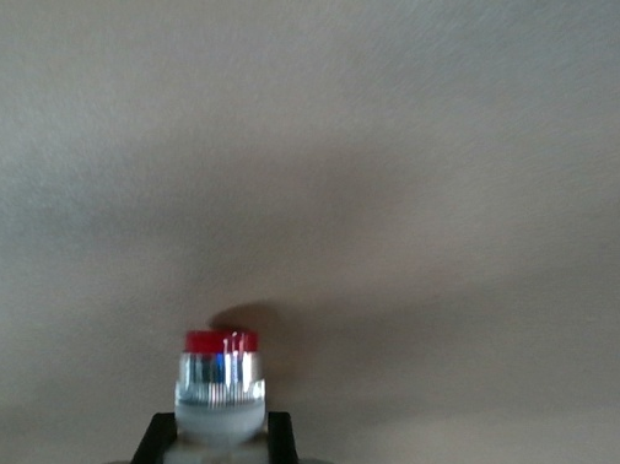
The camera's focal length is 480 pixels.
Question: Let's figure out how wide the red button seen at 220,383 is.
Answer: around 2.7 cm

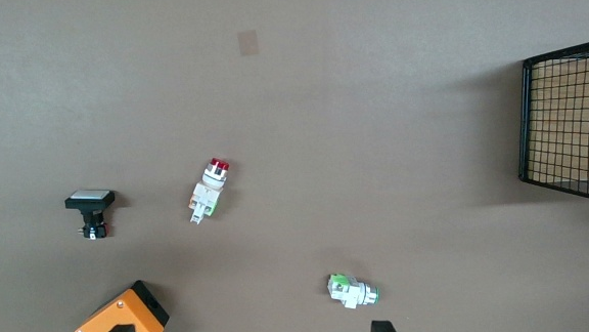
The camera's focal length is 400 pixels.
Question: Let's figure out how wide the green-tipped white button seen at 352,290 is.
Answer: around 3.7 cm

